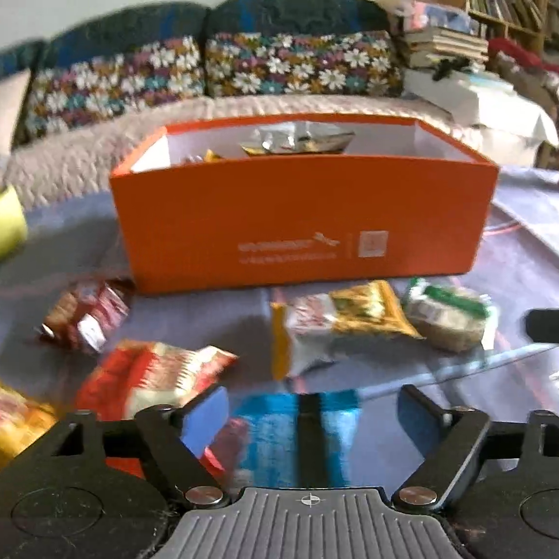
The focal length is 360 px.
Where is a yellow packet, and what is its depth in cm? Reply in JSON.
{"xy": [314, 328], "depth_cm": 21.0}
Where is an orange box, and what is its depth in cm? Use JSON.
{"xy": [400, 205], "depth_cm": 25.1}
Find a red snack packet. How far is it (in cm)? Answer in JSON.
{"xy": [81, 321], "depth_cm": 20.7}
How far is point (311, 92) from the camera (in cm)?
112.9
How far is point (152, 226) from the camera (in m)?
0.227
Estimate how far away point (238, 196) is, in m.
0.225
